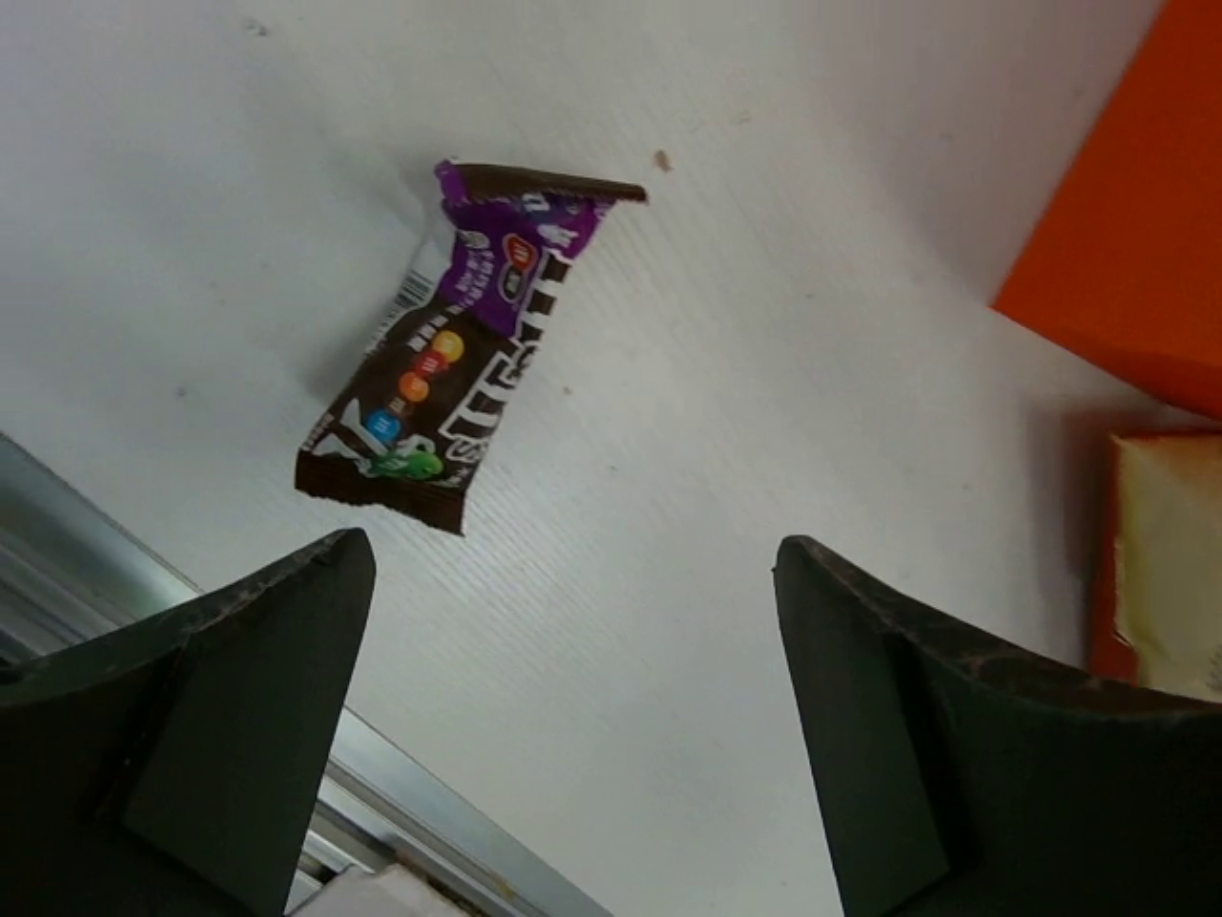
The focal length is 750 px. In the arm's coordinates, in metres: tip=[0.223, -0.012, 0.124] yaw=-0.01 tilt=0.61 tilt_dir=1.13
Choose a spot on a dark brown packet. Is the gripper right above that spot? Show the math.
Dark brown packet: pixel (401, 440)
Going straight down, the gripper lands at: (503, 431)
Gap right in the picture ≈ -0.030 m
Gap up in the picture ≈ 0.000 m
Picture right, in the arm's axes = (cos(yaw), sin(yaw)) = (cos(-0.01), sin(-0.01)) = (1.000, -0.010)
Picture up, in the arm's axes = (-sin(yaw), cos(yaw)) = (0.010, 1.000)
Move = gap right · picture right + gap up · picture up = -0.030 · (1.000, -0.010) + 0.000 · (0.010, 1.000) = (-0.030, 0.000) m
Goal = tip + move = (0.223, -0.012) + (-0.030, 0.000) = (0.193, -0.012) m
Length of the move = √((-0.030)² + 0.000²) = 0.030 m
Lined up (within 0.02 m)? 0.030 ≥ 0.02, so no
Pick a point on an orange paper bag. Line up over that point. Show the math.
Orange paper bag: pixel (1117, 272)
Going straight down, the gripper lands at: (503, 431)
Gap right in the picture ≈ 0.195 m
Gap up in the picture ≈ 0.045 m
Picture right, in the arm's axes = (cos(yaw), sin(yaw)) = (cos(-0.01), sin(-0.01)) = (1.000, -0.010)
Picture up, in the arm's axes = (-sin(yaw), cos(yaw)) = (0.010, 1.000)
Move = gap right · picture right + gap up · picture up = 0.195 · (1.000, -0.010) + 0.045 · (0.010, 1.000) = (0.195, 0.043) m
Goal = tip + move = (0.223, -0.012) + (0.195, 0.043) = (0.418, 0.031) m
Length of the move = √(0.195² + 0.043²) = 0.200 m
Lined up before the move (within 0.02 m)? 0.200 ≥ 0.02, so no
